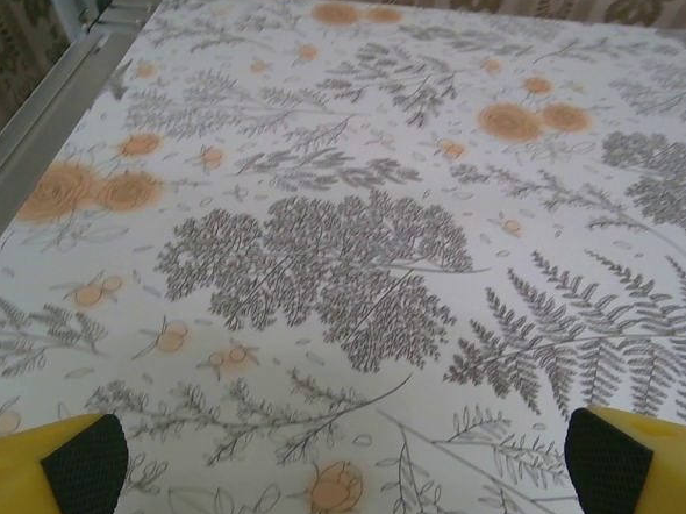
To reach the printed orange rose near <61, 190>, how far do I go left or right, up or down, forward or back in centimetres? Number only. Use signs: + is left and up and forward. 15.4, 0.1, 17.2
What's the approach-axis offset to the sheet near <343, 247> from the fingertips in centimetres? Number only. 14.4
